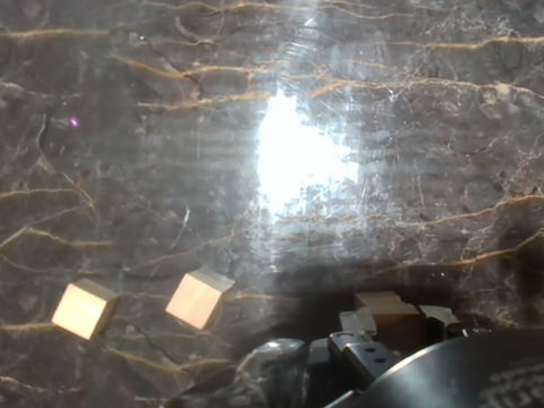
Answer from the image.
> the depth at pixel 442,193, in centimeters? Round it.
25 centimeters, roughly.
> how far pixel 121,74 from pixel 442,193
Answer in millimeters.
About 172 millimeters.
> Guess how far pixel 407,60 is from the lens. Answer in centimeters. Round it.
Pixel 407,60 sits about 26 centimeters away.
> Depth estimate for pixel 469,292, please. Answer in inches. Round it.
Its depth is about 10 inches.
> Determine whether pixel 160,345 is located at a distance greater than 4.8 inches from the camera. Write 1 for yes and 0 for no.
1
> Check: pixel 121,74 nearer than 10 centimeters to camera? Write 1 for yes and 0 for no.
0
